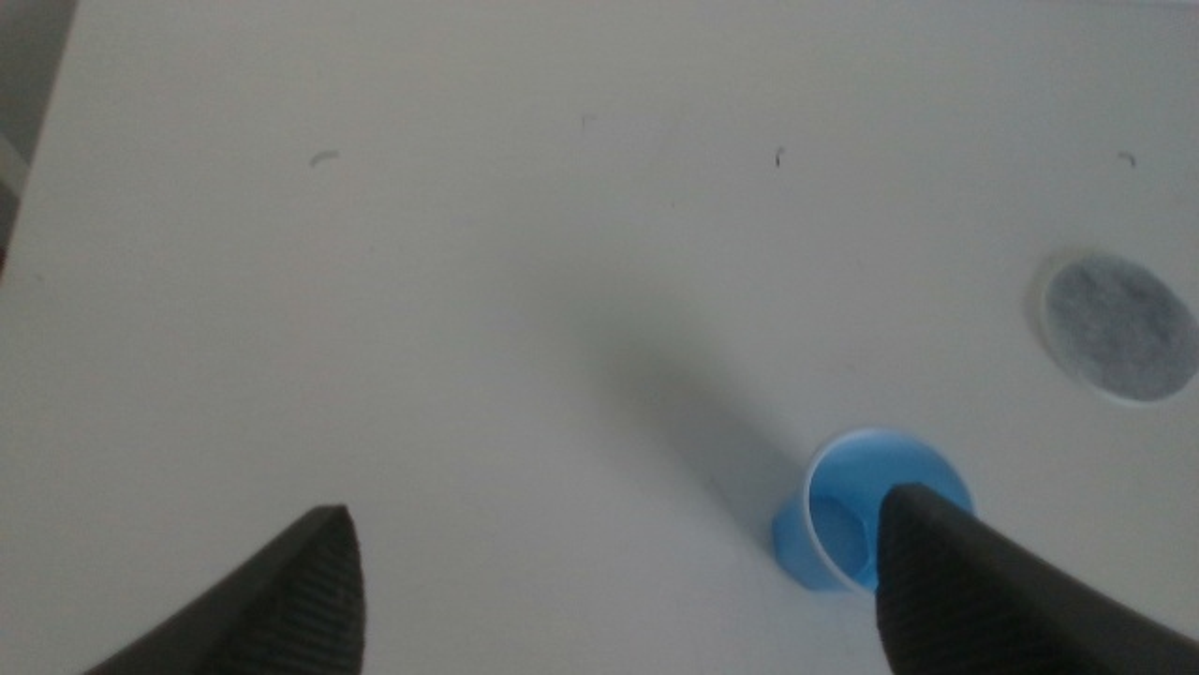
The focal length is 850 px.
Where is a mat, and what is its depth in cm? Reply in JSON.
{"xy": [1119, 323], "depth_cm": 48.3}
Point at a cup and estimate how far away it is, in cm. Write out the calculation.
Location: (860, 525)
Edge pixels: (785, 571), (934, 450)
Apparent span = √((934 - 785)² + (571 - 450)²) = 192 px
True span ≈ 8.6 cm
Depth = focal length · true span / apparent span = 850 · 8.6 / 192 = 38.1 cm
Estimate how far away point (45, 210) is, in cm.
43.4
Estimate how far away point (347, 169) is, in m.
0.46
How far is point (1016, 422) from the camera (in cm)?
44.3
